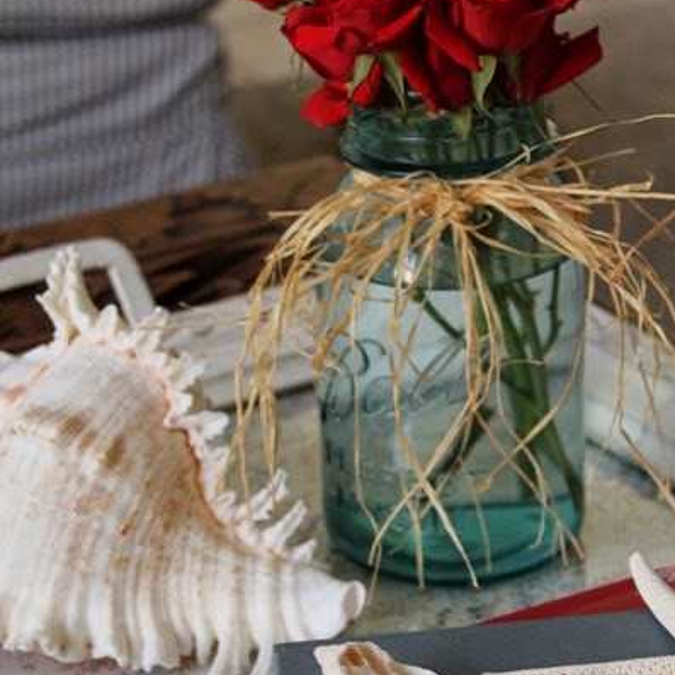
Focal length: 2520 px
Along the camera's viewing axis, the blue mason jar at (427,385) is 36 in out.
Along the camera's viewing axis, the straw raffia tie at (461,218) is 34 in out.
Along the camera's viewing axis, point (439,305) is 36 in out.
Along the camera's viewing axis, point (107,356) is 36 in out.
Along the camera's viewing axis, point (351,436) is 37 in out.
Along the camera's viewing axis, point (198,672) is 36 in out.
